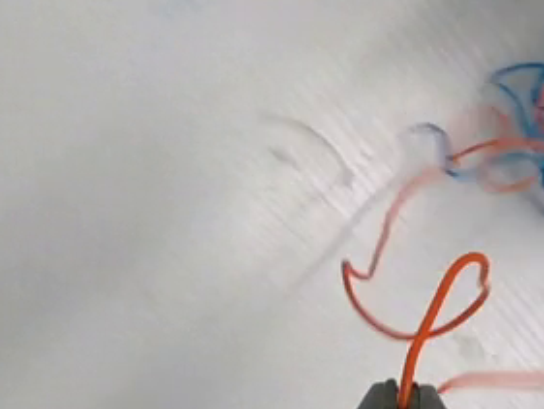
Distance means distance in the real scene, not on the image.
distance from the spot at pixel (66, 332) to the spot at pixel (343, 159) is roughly 12.9 centimetres
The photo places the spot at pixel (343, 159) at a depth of 32.2 centimetres.
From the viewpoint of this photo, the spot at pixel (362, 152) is 32.4 centimetres away.
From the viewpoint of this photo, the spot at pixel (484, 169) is 32.8 centimetres away.
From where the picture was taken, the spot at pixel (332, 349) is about 31.9 centimetres away.
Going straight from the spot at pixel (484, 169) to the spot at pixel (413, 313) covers 7.0 centimetres.
